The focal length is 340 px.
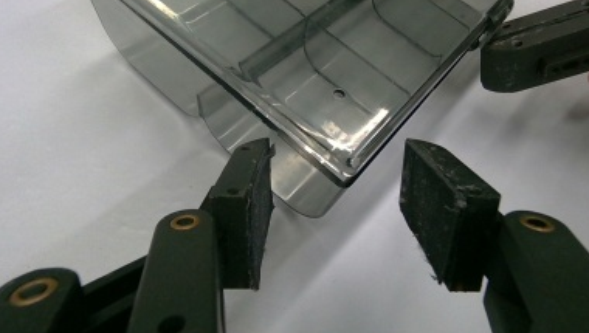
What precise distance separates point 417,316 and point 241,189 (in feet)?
0.302

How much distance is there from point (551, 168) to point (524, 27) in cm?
7.4

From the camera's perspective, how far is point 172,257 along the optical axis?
0.062 m

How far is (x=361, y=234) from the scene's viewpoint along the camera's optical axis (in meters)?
0.134

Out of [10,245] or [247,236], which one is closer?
[247,236]

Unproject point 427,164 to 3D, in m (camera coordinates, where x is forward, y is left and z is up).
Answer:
(0.076, -0.030, 0.000)

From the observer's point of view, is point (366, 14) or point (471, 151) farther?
point (366, 14)

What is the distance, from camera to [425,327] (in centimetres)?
12.3

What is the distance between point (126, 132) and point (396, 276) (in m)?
0.122

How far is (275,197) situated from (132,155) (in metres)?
0.059

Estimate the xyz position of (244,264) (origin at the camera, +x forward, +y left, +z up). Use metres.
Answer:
(0.076, 0.011, -0.022)

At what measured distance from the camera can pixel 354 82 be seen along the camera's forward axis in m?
0.163

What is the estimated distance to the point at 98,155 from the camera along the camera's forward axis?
0.434 feet

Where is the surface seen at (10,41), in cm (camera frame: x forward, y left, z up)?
(14.9, 12.4, 5.5)

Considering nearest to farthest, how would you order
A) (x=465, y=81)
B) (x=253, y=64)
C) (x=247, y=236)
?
(x=247, y=236), (x=253, y=64), (x=465, y=81)

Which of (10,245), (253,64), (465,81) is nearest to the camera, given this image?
(10,245)

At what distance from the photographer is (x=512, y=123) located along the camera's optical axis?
0.567ft

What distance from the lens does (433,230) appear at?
2.92 inches

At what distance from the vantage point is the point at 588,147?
174 mm

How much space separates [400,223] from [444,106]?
71mm

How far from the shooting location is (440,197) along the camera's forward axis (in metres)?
0.070

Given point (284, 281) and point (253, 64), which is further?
point (253, 64)

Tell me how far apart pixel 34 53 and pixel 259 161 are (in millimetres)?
130
